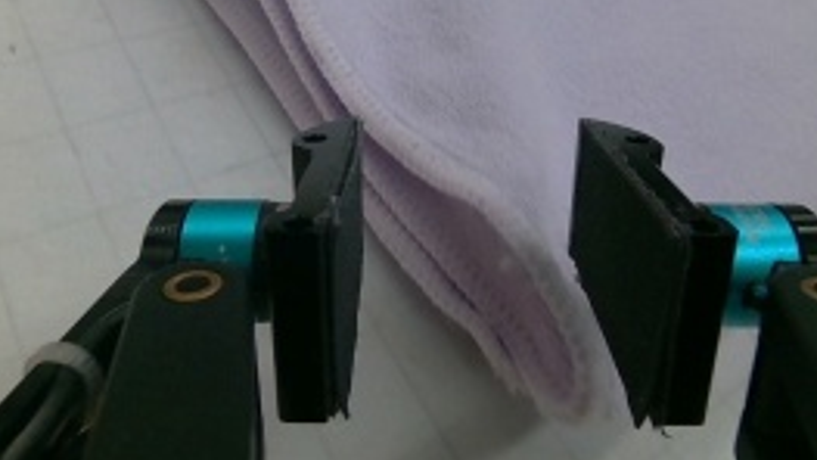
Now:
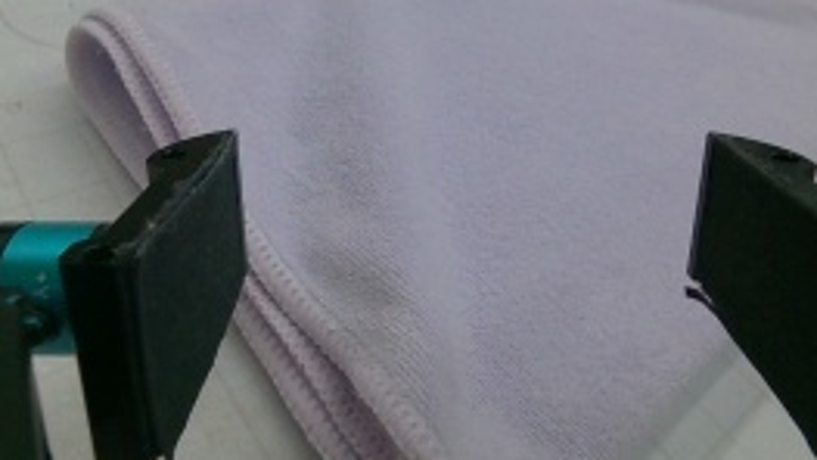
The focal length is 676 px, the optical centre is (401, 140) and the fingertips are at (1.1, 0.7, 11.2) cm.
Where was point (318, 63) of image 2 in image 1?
out of view
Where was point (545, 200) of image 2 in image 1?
[638, 73]
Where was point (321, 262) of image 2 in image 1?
[409, 92]
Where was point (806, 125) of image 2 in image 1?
out of view
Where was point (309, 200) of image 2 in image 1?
[394, 42]
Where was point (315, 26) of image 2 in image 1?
out of view
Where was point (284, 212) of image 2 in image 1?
[371, 53]
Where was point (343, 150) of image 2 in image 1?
[432, 1]
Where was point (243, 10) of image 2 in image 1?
out of view
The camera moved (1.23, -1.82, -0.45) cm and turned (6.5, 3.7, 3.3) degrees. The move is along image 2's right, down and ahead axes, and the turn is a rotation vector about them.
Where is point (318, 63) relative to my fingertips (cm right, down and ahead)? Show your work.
Same point in image 1: out of view, so can't triangulate
Depth ≈ 22.7 cm
Right of the camera = (x - centre x) × depth / focal length = (318 - 401) × 22.7 / 676 = -2.8 cm
Down from the camera = (y - centre y) × depth / focal length = (63 - 140) × 22.7 / 676 = -2.6 cm
Offset = (right, down, depth) - fingertips = (-2.8, -2.6, 22.7) - (1.1, 0.7, 11.2) = (-3.9, -3.3, 11.5) cm
Would the fingertips close on that exact spot? no
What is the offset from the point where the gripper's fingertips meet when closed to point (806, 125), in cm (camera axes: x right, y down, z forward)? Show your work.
Same point in image 1: out of view, so can't triangulate
Depth ≈ 29.0 cm
Right of the camera = (x - centre x) × depth / focal length = (806 - 401) × 29.0 / 676 = 17.4 cm
Down from the camera = (y - centre y) × depth / focal length = (125 - 140) × 29.0 / 676 = -0.6 cm
Offset = (right, down, depth) - fingertips = (17.4, -0.6, 29.0) - (1.1, 0.7, 11.2) = (16.3, -1.3, 17.8) cm
Would the fingertips close on that exact spot? no
